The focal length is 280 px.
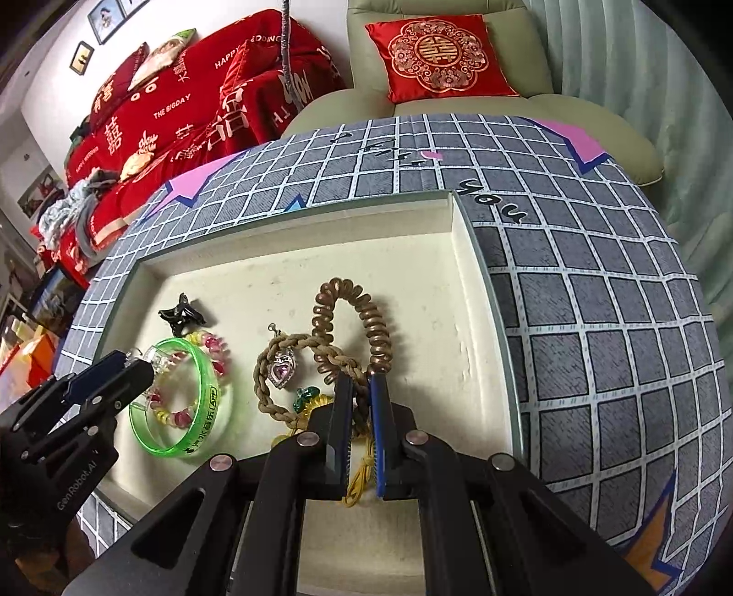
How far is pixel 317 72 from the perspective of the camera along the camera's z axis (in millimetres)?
870

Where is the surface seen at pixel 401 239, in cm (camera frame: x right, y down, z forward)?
(2.9, -5.1, 18.8)

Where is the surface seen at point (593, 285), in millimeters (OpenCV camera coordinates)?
(158, -19, 140)

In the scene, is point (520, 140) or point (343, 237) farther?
point (520, 140)

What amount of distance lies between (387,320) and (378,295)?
0.018m

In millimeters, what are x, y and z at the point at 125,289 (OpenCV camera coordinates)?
(-221, -22, 199)

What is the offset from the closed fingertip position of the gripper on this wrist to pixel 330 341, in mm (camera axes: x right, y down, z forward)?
(-16, -22, 16)

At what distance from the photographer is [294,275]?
0.191 meters

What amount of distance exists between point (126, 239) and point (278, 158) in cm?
29.1

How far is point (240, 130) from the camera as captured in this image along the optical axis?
0.667 metres

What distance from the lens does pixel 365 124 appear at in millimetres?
327

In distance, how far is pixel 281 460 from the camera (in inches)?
2.59

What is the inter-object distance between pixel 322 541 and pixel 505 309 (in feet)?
0.517

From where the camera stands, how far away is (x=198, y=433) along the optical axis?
0.126 metres

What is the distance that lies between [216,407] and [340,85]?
1.488m

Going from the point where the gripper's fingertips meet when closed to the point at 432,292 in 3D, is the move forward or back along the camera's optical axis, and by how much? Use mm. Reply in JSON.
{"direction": "forward", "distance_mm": 33}

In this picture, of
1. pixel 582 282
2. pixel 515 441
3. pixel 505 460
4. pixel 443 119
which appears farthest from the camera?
pixel 443 119

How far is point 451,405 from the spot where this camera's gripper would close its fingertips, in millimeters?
44

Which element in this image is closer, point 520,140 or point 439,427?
point 439,427

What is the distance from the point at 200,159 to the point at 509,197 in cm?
99.9

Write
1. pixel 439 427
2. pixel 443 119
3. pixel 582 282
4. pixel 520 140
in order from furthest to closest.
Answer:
pixel 443 119 > pixel 520 140 > pixel 582 282 > pixel 439 427

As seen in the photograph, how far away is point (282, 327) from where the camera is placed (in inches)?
6.70

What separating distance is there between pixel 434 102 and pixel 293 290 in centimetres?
76.7

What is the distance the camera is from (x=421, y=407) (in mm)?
129

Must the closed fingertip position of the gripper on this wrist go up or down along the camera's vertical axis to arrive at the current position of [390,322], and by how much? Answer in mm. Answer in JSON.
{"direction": "up", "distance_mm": 31}

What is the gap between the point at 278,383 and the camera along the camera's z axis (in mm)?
142
